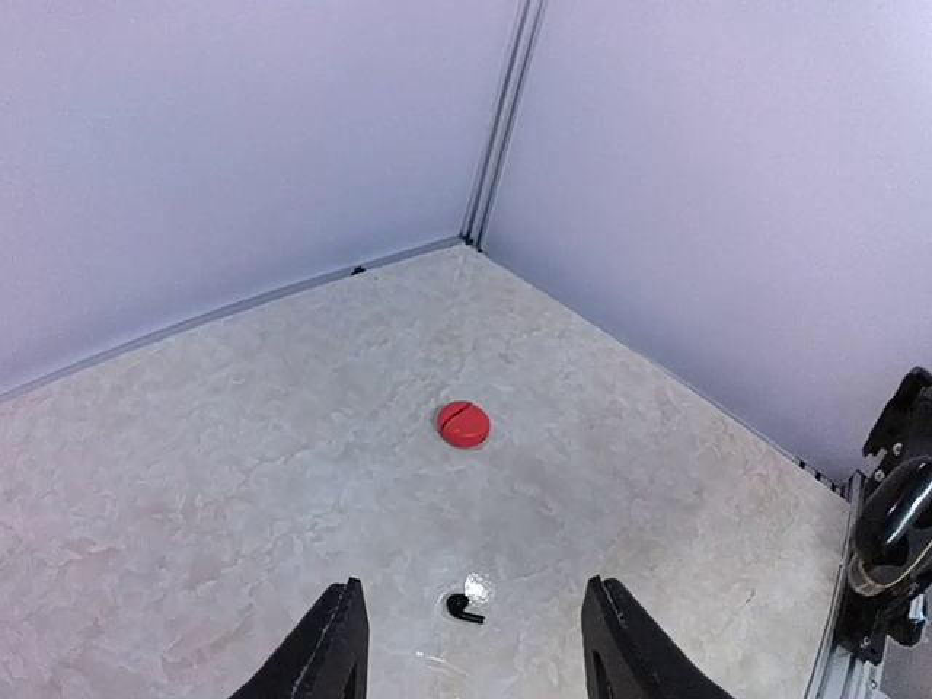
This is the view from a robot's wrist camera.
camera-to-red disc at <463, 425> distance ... 48 cm
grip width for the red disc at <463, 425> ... 5 cm
